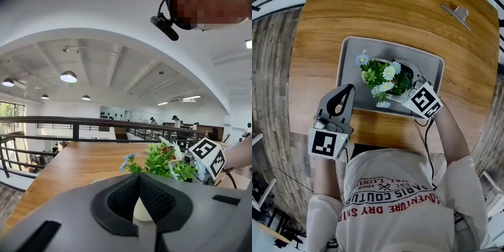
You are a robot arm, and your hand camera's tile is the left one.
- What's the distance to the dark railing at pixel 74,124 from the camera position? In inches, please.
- The range from the camera to the dark railing at pixel 74,124 is 33 inches.
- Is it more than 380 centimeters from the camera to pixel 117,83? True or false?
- true
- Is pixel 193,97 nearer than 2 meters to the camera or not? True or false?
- false
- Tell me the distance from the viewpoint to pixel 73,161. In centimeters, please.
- The camera sees pixel 73,161 at a depth of 40 centimeters.
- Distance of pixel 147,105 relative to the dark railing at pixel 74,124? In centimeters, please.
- The direct distance between the dark railing at pixel 74,124 and pixel 147,105 works out to 616 centimeters.
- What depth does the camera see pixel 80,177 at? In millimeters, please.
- Pixel 80,177 lies at roughly 289 millimeters from the camera.
